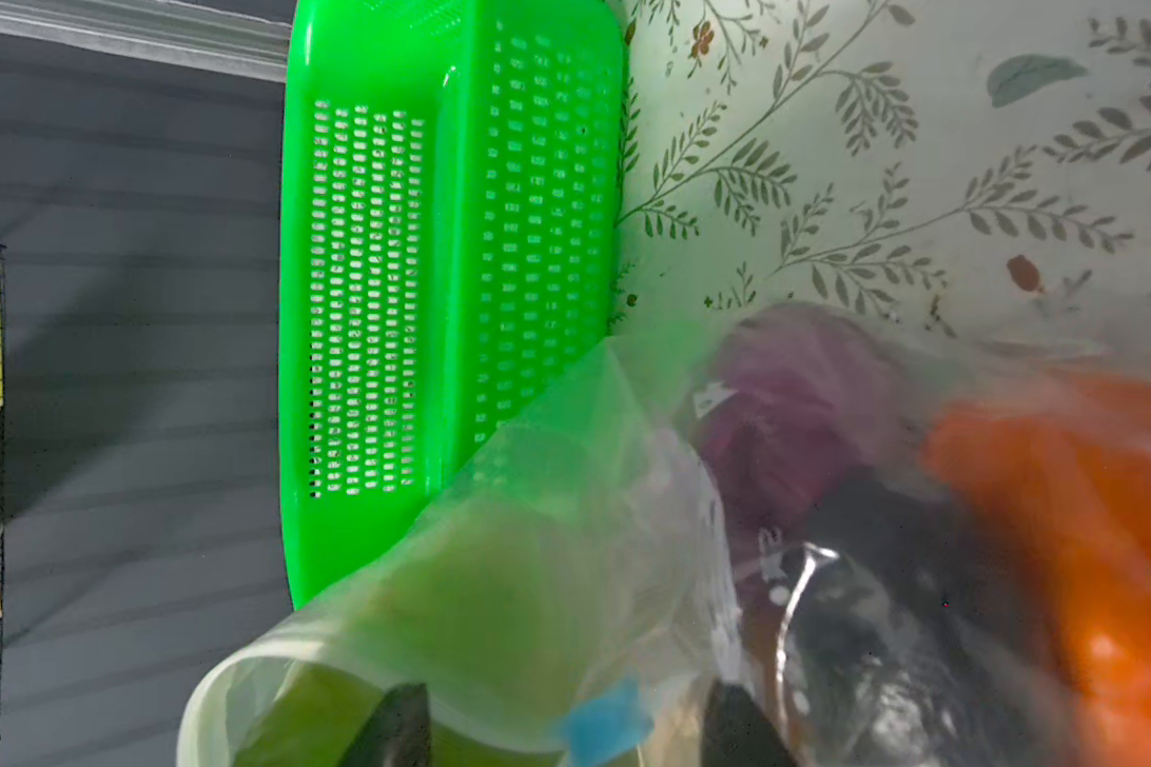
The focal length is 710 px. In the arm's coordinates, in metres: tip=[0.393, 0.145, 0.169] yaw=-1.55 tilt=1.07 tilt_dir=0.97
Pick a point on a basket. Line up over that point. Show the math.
Basket: at (389, 400)
Spot straight below the gripper: (1058, 554)
Error right in the image ≈ -0.403 m
Error up in the image ≈ 0.026 m
Image right, in the arm's axes = (cos(yaw), sin(yaw)) = (cos(-1.55), sin(-1.55)) = (0.021, -1.000)
Image up, in the arm's axes = (-sin(yaw), cos(yaw)) = (1.000, 0.021)
Move = error right * image right + error up * image up = -0.403 * (0.021, -1.000) + 0.026 * (1.000, 0.021) = (0.018, 0.404) m
Goal = tip + move = (0.393, 0.145) + (0.018, 0.404) = (0.411, 0.549) m
Length of the move = sqrt(0.018^2 + 0.404^2) = 0.404 m
Lined up to begin with (within 0.02 m)? 0.404 >= 0.02, so no
